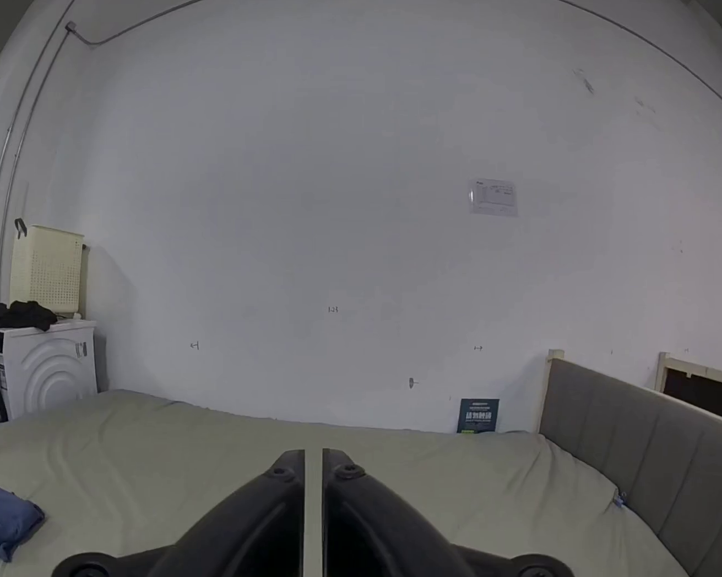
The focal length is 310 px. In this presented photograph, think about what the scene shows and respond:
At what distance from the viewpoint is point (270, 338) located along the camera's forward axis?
1276 mm

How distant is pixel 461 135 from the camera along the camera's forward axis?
129.9 centimetres

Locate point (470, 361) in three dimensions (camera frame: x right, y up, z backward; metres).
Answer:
(0.461, -0.291, -1.241)

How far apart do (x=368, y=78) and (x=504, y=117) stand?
671mm

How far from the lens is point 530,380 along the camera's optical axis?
3.992 feet

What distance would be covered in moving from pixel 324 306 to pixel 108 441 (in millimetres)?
965

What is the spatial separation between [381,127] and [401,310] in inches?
32.24

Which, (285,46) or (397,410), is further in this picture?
(285,46)

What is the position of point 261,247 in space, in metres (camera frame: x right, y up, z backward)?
(-0.426, 0.182, -1.301)

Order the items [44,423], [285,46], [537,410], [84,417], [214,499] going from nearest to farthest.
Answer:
[214,499] → [44,423] → [84,417] → [537,410] → [285,46]

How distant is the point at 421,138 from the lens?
1.306 m

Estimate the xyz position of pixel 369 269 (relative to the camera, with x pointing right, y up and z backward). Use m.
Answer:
(0.037, 0.079, -1.279)

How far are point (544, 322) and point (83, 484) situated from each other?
67.15 inches

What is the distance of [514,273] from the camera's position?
49.29 inches

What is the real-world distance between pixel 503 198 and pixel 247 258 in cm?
115.4

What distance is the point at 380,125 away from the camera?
1315mm

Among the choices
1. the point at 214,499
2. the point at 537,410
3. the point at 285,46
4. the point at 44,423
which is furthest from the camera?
the point at 285,46

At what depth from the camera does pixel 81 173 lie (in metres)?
1.396

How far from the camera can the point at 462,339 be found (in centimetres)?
124.9

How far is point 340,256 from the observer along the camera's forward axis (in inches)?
50.65

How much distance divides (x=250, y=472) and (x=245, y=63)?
1914mm

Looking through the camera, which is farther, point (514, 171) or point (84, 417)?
point (514, 171)
